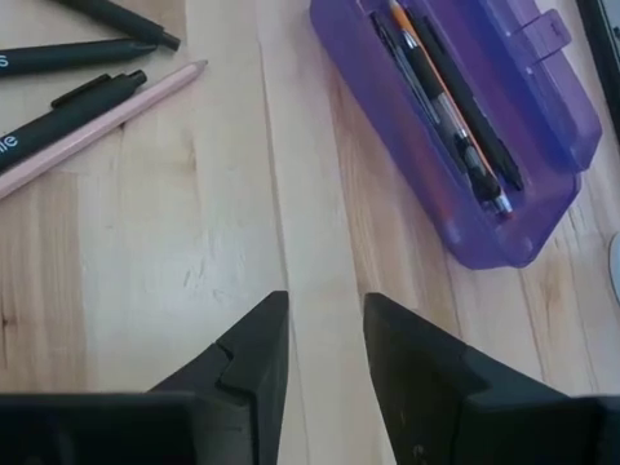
20 cm: is the surface at x=545, y=44 farther than that from the camera?
1: No
2: Yes
Answer: 2: Yes
Is the camera more than 27 cm away from the surface at x=304, y=311?
1: Yes
2: No
Answer: 2: No
How far away from the viewer does the surface at x=386, y=212 sit?
1: 49.1 cm
2: 26.4 cm
Answer: 2: 26.4 cm
Depth estimate for the surface at x=79, y=331, please.
1: 10.5 cm
2: 15.8 cm
Answer: 2: 15.8 cm
